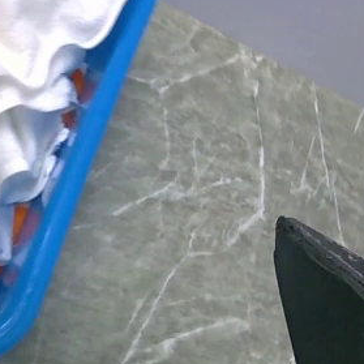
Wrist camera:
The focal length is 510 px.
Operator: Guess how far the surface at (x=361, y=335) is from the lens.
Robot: Close to 0.093 meters.
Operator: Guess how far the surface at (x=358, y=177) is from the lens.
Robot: Close to 0.689 meters.
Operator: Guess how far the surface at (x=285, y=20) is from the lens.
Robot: Close to 0.682 meters.
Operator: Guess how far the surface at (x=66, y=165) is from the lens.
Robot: Close to 0.353 meters.
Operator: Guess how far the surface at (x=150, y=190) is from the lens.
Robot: Close to 0.524 meters.
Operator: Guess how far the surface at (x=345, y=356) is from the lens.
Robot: Close to 0.101 meters.
